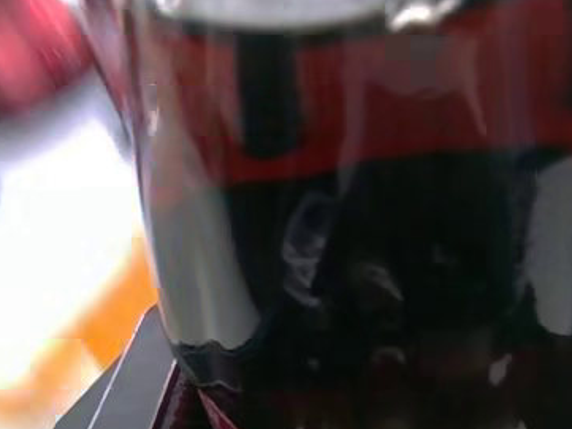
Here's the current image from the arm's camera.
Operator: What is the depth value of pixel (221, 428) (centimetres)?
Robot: 6.2 centimetres.
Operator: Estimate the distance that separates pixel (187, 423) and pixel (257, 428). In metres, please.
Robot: 0.012 metres.
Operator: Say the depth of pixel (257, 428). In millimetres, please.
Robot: 57 millimetres.
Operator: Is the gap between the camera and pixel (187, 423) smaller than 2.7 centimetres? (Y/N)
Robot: N.
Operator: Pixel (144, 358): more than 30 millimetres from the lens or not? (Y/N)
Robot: Y.
